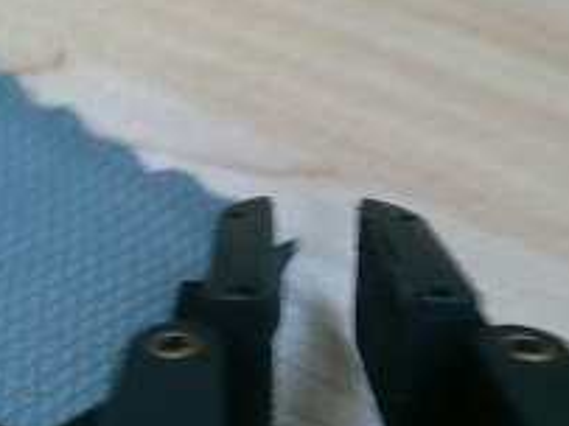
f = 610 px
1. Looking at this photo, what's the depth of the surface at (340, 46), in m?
about 0.150 m
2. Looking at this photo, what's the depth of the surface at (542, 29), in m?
about 0.163 m
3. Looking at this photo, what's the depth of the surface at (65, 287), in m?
about 0.113 m
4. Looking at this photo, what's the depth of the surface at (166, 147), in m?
about 0.130 m
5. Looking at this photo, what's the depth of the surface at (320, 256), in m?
about 0.123 m
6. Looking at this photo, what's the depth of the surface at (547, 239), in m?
about 0.132 m
